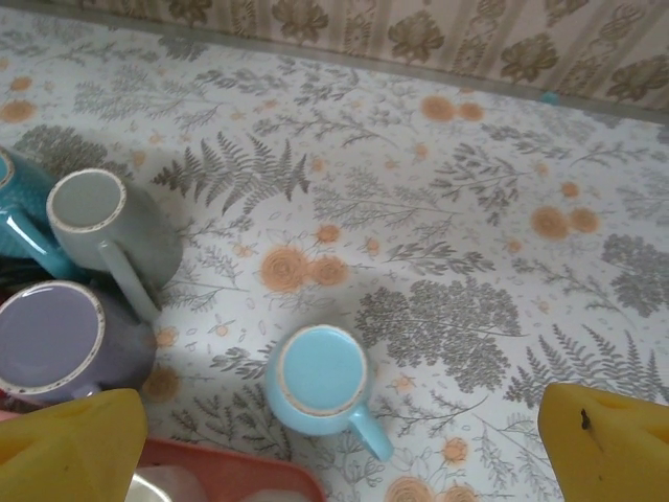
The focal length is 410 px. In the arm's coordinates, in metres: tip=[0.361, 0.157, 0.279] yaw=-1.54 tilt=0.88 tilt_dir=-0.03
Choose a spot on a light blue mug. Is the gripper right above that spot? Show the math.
Light blue mug: at (319, 380)
Going straight down, the gripper lands at: (318, 429)
Offset right in the image: about 0.000 m
Offset up in the image: about 0.028 m
Image right, in the arm's axes = (cos(yaw), sin(yaw)) = (cos(-1.54), sin(-1.54)) = (0.031, -1.000)
Image up, in the arm's axes = (-sin(yaw), cos(yaw)) = (1.000, 0.031)
Move = offset right * image right + offset up * image up = 0.000 * (0.031, -1.000) + 0.028 * (1.000, 0.031) = (0.028, 0.001) m
Target = tip + move = (0.361, 0.157) + (0.028, 0.001) = (0.389, 0.158) m
Distance to move = sqrt(0.028^2 + 0.001^2) = 0.028 m
Lined up (within 0.02 m)? 0.028 >= 0.02, so no
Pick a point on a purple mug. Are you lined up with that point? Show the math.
Purple mug: at (47, 339)
Going straight down, the gripper lands at: (318, 429)
Offset right in the image: about -0.175 m
Offset up in the image: about 0.054 m
Image right, in the arm's axes = (cos(yaw), sin(yaw)) = (cos(-1.54), sin(-1.54)) = (0.031, -1.000)
Image up, in the arm's axes = (-sin(yaw), cos(yaw)) = (1.000, 0.031)
Move = offset right * image right + offset up * image up = -0.175 * (0.031, -1.000) + 0.054 * (1.000, 0.031) = (0.049, 0.177) m
Target = tip + move = (0.361, 0.157) + (0.049, 0.177) = (0.410, 0.334) m
Distance to move = sqrt(0.049^2 + 0.177^2) = 0.184 m
Lined up (within 0.02 m)? 0.184 >= 0.02, so no
